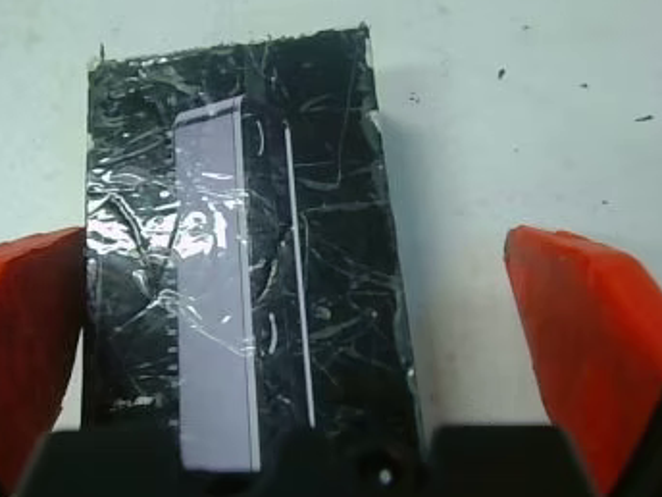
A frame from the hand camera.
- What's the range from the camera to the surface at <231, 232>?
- Around 10.2 cm.
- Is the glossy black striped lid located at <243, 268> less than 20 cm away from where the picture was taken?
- Yes.
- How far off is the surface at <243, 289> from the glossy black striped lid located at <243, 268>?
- Around 0.4 cm.
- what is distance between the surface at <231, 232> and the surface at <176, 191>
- Around 1.3 cm.
